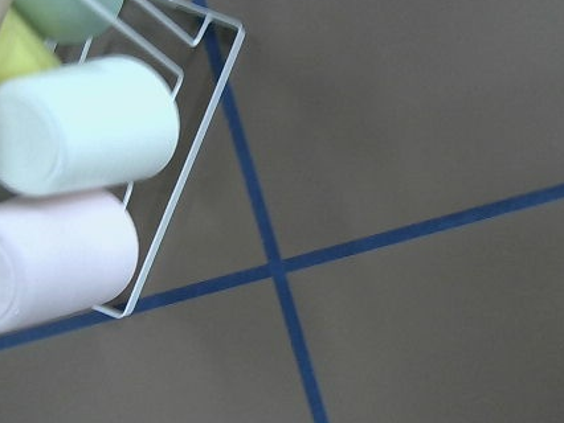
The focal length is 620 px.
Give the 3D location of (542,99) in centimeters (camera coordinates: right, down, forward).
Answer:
(17.8, -7.6, 41.8)

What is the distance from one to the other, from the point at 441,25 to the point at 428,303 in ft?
0.634

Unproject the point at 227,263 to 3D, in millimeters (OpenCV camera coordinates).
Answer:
(-39, 37, 435)

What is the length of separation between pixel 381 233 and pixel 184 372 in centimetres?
16.9

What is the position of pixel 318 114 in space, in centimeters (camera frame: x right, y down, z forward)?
(2.6, -6.9, 43.4)

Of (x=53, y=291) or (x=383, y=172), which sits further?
(x=383, y=172)

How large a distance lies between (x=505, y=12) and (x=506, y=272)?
0.590 ft

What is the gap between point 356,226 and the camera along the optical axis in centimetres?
42.7

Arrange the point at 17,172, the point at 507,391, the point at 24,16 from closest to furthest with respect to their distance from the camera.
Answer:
the point at 17,172 → the point at 24,16 → the point at 507,391

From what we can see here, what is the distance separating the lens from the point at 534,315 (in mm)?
410

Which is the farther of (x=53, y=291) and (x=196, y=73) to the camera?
(x=196, y=73)

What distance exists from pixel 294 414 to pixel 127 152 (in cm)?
21.7

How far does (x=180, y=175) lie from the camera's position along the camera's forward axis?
0.440 m

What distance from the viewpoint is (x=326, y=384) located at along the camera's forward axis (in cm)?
42.3

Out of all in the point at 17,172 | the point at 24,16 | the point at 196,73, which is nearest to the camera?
the point at 17,172

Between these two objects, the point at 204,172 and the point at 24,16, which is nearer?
the point at 24,16

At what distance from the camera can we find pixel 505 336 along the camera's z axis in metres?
0.411

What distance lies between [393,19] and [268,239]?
0.179 metres

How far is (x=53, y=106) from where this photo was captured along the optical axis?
0.287m

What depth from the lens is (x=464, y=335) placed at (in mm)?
415

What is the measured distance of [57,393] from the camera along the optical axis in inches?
17.47

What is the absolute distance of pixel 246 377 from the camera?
42.9cm

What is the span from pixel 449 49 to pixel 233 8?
156 mm
